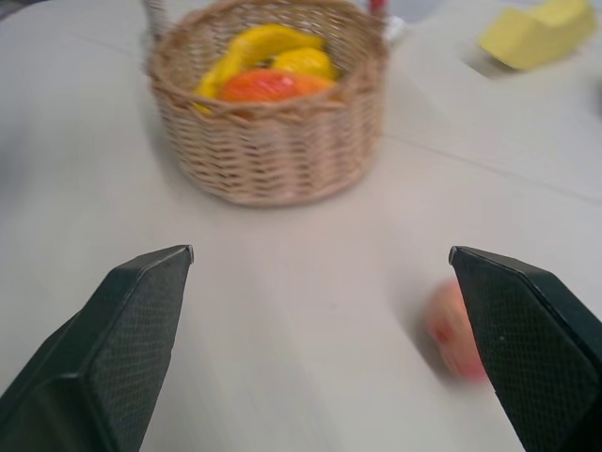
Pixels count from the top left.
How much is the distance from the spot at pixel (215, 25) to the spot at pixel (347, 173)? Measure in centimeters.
21.7 cm

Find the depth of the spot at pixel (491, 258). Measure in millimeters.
85 mm

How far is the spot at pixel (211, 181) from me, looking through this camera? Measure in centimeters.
32.6 cm

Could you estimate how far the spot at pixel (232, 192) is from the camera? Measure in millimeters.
325 mm

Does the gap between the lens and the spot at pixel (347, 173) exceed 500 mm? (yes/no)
No

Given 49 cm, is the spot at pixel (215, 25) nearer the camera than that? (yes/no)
Yes

